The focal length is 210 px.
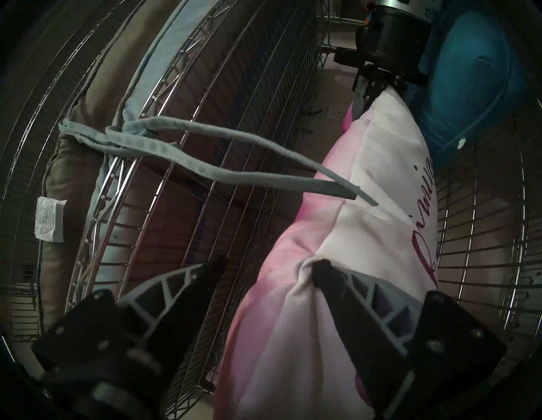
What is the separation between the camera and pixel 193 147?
25.1 centimetres

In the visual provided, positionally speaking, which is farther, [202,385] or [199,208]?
[202,385]

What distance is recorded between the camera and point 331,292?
0.313 ft

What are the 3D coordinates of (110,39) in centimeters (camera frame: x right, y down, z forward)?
(-37.1, -39.4, 36.3)

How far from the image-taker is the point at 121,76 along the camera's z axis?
0.253m

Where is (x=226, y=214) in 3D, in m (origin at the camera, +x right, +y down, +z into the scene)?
(-0.081, 0.012, 0.380)

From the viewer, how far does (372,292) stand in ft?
0.266

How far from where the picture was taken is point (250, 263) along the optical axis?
587 millimetres

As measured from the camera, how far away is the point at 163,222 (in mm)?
238

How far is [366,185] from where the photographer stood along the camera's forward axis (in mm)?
159

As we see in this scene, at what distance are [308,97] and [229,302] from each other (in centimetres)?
68.3

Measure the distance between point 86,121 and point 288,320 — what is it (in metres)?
0.348

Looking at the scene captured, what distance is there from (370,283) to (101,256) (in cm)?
19.1

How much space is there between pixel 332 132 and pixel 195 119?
1.949 ft

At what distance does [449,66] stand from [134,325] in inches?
14.83

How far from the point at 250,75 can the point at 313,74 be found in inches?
17.23

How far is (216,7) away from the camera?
198 mm

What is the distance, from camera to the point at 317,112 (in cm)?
73.7

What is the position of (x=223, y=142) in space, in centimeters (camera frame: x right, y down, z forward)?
(-7.1, -10.0, 30.7)

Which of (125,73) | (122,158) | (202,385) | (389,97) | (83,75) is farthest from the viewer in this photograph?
(202,385)

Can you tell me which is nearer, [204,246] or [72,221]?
[72,221]

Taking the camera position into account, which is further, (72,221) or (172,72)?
(72,221)

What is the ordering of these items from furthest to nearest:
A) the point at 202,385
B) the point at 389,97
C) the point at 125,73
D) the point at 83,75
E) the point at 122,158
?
the point at 202,385 → the point at 83,75 → the point at 125,73 → the point at 389,97 → the point at 122,158
